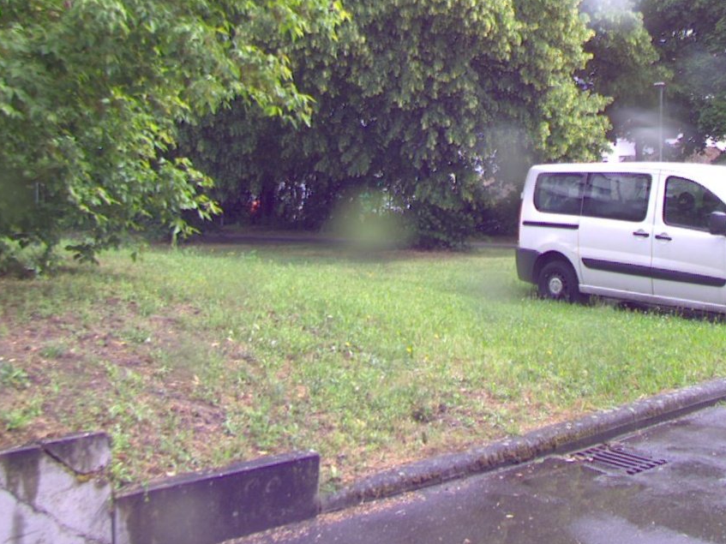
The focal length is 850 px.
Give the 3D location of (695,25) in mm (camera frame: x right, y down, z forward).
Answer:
(10546, -7516, 26122)

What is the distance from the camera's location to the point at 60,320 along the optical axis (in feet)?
17.3

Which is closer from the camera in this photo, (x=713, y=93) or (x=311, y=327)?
(x=311, y=327)

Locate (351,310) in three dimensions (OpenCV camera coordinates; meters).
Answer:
(-0.10, 0.33, 7.83)

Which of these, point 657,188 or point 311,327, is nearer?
point 311,327

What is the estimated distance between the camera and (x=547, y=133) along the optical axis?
18.2 m

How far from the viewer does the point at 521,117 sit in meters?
18.5

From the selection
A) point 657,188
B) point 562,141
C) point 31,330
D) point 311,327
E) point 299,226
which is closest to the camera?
point 31,330

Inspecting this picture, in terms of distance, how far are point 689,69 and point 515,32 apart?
37.9ft

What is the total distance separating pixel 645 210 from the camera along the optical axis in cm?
1037

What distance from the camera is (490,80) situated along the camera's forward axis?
1858 centimetres

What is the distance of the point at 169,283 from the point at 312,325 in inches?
57.2

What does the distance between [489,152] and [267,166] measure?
6.69 metres

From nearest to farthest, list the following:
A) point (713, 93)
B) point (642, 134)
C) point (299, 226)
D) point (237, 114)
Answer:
point (237, 114)
point (713, 93)
point (642, 134)
point (299, 226)

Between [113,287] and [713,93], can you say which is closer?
[113,287]

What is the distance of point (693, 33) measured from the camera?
91.3 feet

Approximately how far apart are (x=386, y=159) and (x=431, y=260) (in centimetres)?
376

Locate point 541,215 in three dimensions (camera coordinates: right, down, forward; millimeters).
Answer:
(2455, -748, 11596)

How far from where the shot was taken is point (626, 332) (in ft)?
25.9

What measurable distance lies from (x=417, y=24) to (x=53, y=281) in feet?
40.4

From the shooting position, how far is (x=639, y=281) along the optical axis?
34.0 ft

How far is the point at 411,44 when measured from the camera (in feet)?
57.2

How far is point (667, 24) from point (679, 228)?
1929cm
